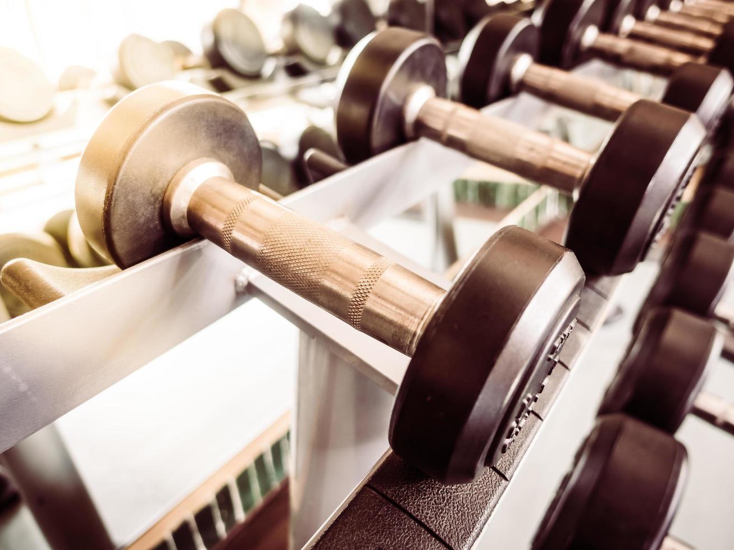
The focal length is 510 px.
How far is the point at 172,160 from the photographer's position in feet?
1.23

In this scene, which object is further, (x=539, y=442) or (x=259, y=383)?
(x=539, y=442)

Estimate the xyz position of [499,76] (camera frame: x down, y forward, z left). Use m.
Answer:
(-0.29, 0.75, -0.19)

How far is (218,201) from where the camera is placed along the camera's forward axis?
377 millimetres

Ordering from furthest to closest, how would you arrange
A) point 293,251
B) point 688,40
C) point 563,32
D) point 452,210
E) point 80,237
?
point 452,210 > point 688,40 > point 563,32 > point 80,237 > point 293,251

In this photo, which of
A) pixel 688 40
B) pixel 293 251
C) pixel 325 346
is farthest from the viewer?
pixel 688 40

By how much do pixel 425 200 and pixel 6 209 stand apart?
1.03 m

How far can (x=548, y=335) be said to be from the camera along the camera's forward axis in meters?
0.28

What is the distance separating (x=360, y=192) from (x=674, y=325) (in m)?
0.43

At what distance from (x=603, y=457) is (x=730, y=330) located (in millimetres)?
554

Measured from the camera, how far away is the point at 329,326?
42cm

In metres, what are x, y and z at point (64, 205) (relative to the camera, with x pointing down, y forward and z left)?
(-0.08, 0.59, 0.35)

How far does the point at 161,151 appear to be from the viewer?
365 mm

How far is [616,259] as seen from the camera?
472mm

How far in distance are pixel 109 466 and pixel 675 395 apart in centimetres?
83

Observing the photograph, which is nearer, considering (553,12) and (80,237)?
(80,237)

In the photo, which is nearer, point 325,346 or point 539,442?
point 325,346

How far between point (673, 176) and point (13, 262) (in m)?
0.52

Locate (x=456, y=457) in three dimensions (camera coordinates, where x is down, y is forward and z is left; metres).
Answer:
(0.10, 0.28, -0.05)

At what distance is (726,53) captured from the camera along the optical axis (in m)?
0.88

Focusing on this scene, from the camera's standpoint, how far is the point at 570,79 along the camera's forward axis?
2.36 ft

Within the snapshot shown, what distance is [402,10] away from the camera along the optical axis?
1143 mm

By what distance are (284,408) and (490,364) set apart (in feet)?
3.11
